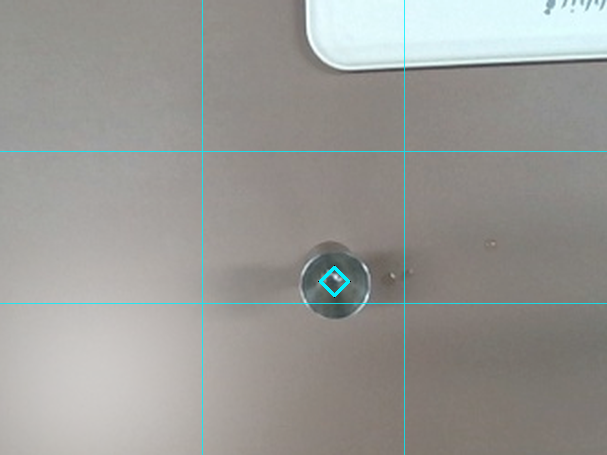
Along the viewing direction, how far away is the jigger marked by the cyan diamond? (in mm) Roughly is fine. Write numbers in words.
five hundred seventy-seven millimetres

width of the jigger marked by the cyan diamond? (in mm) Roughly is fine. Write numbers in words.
sixty millimetres

